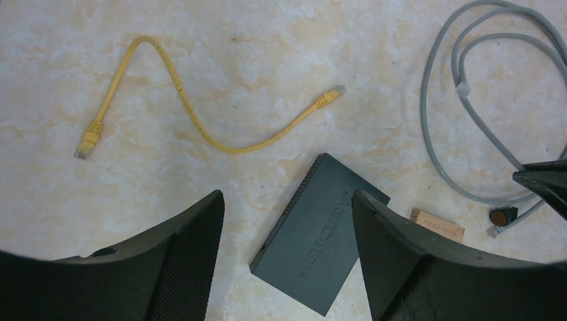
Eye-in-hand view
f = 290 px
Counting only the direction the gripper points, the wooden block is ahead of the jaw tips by 10.2cm.
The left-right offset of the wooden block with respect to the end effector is 18.2cm to the right.
